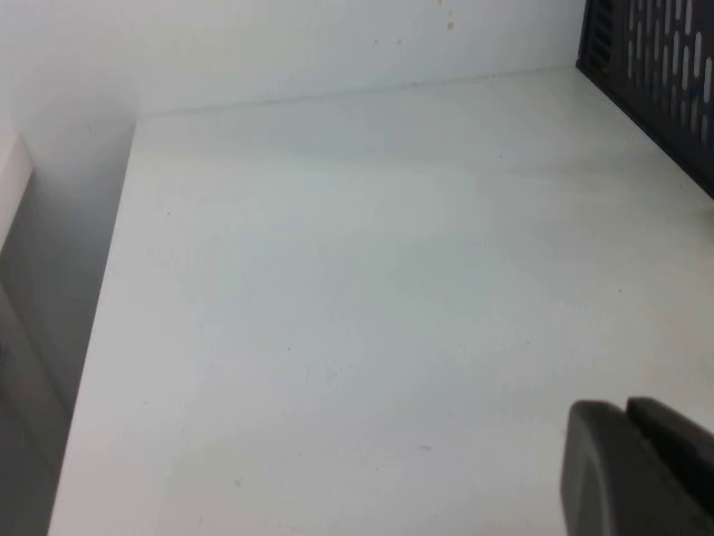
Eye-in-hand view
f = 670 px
> Estimate the camera's range to the stand at (669, 67). Answer in mm.
587
> dist the stand at (669, 67) to the spot at pixel (590, 412), in mm?
574
> Would you say the spot at pixel (563, 144) lies more than 400 millimeters from where the camera is?
yep
> Distance from the spot at pixel (563, 144) to the spot at pixel (517, 486), in mm?
369
